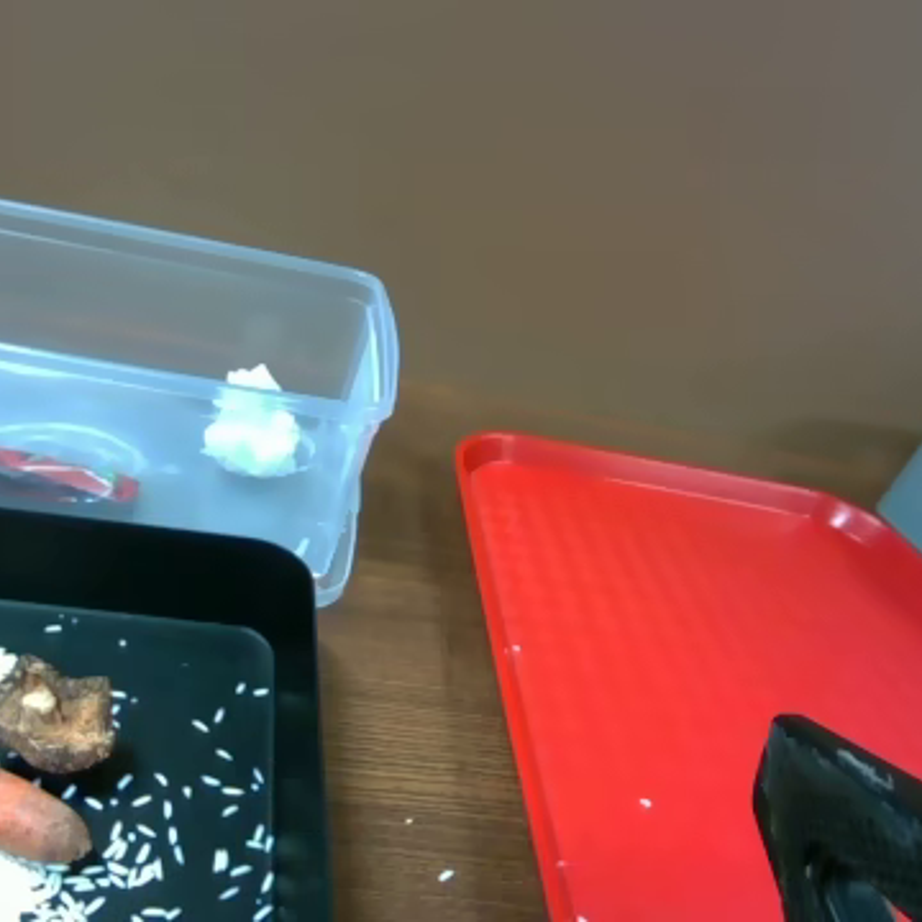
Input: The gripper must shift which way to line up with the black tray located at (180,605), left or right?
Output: Left.
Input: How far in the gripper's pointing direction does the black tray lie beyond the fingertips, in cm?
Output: 21.6 cm.
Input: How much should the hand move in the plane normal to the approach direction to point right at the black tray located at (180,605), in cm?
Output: Left 7.5 cm; down 13.5 cm.
